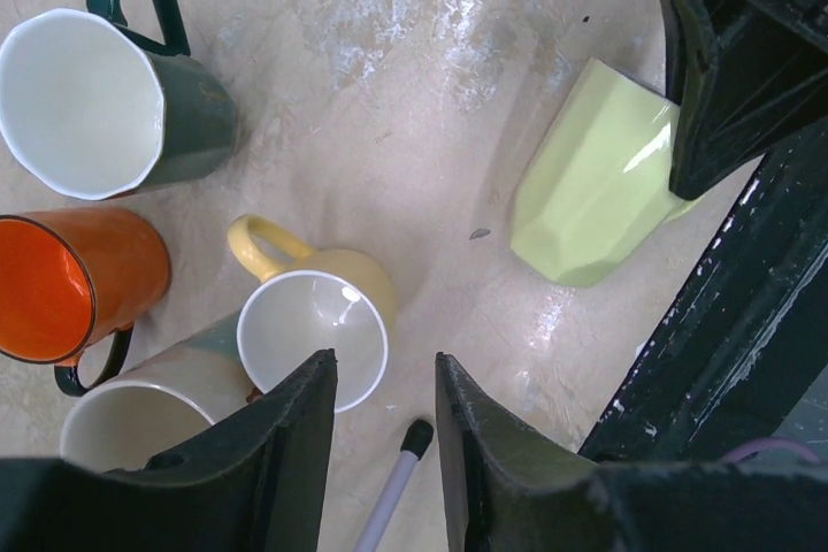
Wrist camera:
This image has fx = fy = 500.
Measuring in pixels up from the bottom edge of the photo, is the orange mug at (43, 282) at a lesser height than the beige mug at (146, 415)?
No
Taking min over x of the image's centre point and the dark green mug at (90, 97), which would be picked, the centre or the object?
The object
Suppose another picture is butted against this photo's left edge. Is the beige mug at (146, 415) nearer that shared border than the opposite edge?
Yes
If some code reports x(the yellow mug at (320, 323)) < x(the beige mug at (146, 415)) for this photo, which way across the image, left or right, does its x-axis run?
Left
If this photo were flipped vertically, would the dark green mug at (90, 97) appear on the right or left side of the gripper?
Left
If a left-to-right scan line sweeps across the photo, does it pass the gripper before or after the yellow mug at (320, 323)?
After
